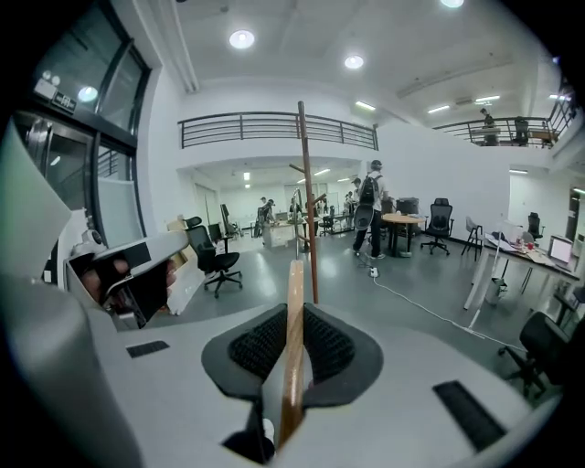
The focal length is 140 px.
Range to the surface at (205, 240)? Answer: around 212.7 cm
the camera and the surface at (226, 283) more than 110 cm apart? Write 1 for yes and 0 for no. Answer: 1
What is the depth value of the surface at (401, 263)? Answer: around 228.4 cm
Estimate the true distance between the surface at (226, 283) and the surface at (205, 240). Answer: around 86.4 cm
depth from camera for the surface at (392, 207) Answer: around 380.0 cm
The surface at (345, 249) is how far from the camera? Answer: around 346.8 cm
